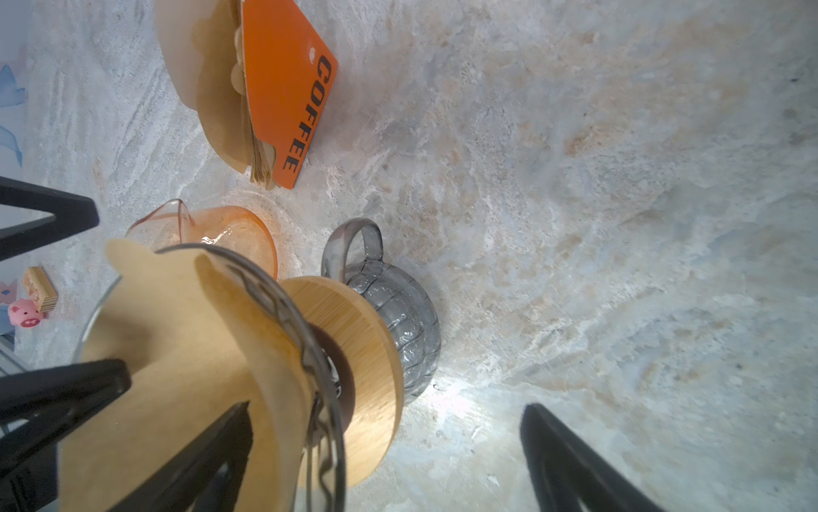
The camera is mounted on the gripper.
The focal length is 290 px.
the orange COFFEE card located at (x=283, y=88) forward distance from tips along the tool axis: 16 centimetres
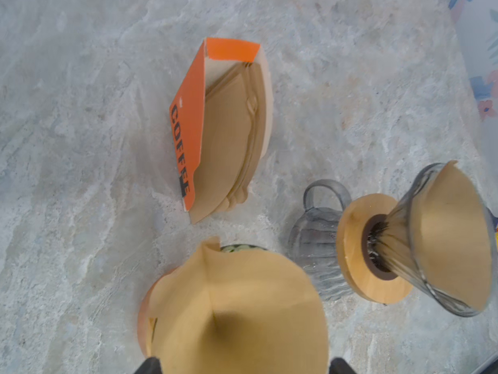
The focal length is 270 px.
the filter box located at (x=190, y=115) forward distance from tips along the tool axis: 20 centimetres
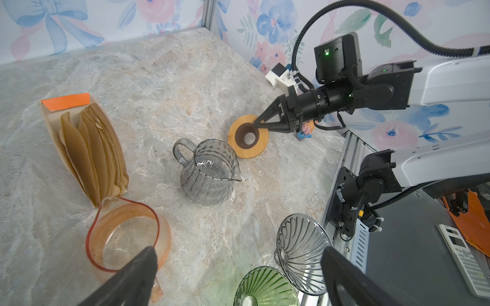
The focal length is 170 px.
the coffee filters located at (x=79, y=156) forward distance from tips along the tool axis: 16 centimetres
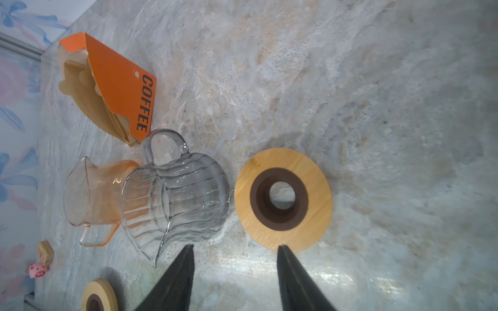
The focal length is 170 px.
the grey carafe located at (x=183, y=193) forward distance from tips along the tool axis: 8 centimetres
